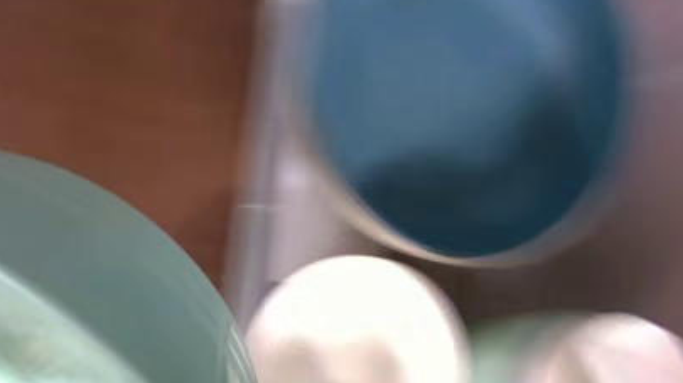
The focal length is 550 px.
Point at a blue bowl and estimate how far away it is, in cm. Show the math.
Pixel: (464, 71)
Endpoints: (309, 100), (624, 100)
Apparent size = 624 - 309 = 315 px
Actual size ≈ 18.0 cm
Depth = focal length · actual size / apparent size = 550 · 18.0 / 315 = 31.4 cm
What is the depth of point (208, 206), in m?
0.331
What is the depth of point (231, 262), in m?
0.332
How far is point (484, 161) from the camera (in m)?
0.345
